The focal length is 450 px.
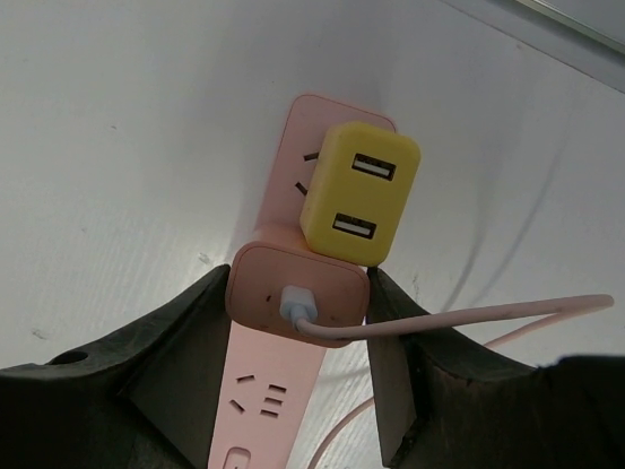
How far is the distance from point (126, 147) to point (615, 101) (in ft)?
0.710

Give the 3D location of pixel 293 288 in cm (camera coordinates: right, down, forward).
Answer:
(-0.6, 1.6, 13.2)

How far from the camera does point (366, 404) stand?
0.221m

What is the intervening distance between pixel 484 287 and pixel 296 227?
101mm

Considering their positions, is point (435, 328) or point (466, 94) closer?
point (435, 328)

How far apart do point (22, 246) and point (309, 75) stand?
0.492ft

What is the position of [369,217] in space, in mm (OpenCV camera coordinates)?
(17, -5, 131)

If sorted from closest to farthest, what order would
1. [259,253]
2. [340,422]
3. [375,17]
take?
[259,253]
[375,17]
[340,422]

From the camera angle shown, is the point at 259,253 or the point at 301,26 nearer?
the point at 259,253

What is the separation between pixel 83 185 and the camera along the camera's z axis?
0.194m

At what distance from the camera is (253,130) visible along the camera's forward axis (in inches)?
7.53

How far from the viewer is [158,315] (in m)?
0.101

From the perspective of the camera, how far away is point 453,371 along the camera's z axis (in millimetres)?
67

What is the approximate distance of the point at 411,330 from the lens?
0.301 ft

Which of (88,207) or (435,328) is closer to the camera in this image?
(435,328)

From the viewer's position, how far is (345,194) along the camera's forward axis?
12.9cm

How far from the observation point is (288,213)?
0.173m

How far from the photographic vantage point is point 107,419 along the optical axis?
2.39 inches

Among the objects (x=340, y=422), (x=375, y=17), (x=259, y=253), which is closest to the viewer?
(x=259, y=253)

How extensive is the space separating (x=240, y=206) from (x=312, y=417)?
11.1 centimetres

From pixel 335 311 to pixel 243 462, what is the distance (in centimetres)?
10.5

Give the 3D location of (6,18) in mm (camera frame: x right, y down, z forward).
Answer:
(-126, -89, 178)

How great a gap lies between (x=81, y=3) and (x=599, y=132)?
229 millimetres
